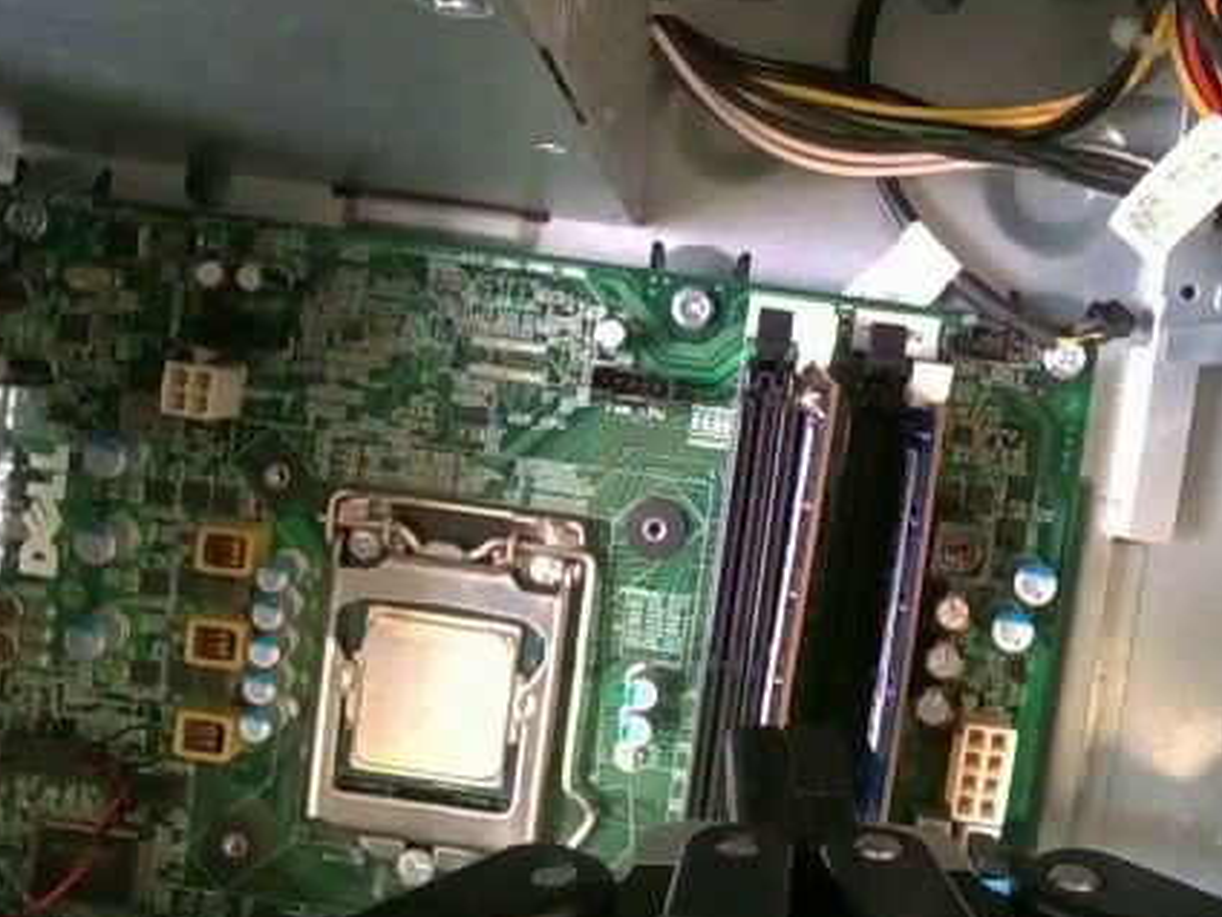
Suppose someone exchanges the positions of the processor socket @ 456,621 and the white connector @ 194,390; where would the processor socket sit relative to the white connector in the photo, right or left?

left

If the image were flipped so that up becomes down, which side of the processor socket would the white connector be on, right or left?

left

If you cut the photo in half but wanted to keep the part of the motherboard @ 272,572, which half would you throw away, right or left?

right

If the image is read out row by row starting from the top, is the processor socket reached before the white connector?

no

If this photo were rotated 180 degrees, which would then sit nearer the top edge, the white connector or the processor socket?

the processor socket

